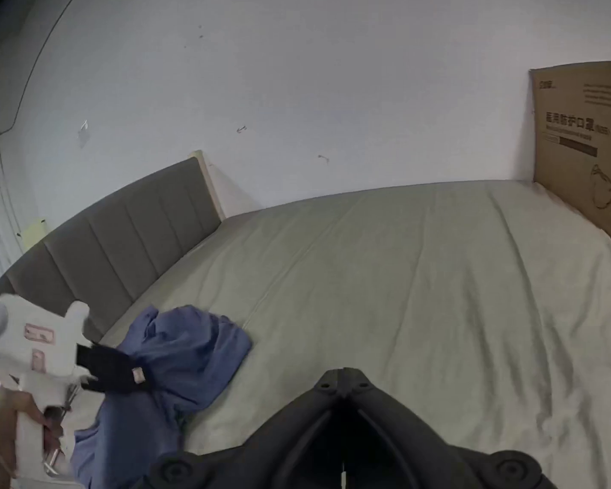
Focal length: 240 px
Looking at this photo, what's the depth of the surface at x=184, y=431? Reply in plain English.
Along the camera's viewing axis, the surface at x=184, y=431 is 253 mm out.
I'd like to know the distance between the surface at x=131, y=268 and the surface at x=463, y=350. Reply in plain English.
Between the surface at x=131, y=268 and the surface at x=463, y=350, the distance is 936 mm.
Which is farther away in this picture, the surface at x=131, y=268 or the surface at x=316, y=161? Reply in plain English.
Of the surface at x=131, y=268 and the surface at x=316, y=161, the camera is farther from the surface at x=316, y=161.
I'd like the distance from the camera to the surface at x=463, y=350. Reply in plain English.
From where the picture was taken, the surface at x=463, y=350 is about 248 mm away.
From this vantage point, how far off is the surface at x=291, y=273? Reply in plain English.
The distance from the camera to the surface at x=291, y=273 is 546 mm.
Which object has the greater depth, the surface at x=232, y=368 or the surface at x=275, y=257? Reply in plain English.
Of the surface at x=232, y=368 and the surface at x=275, y=257, the one farther from the camera is the surface at x=275, y=257.
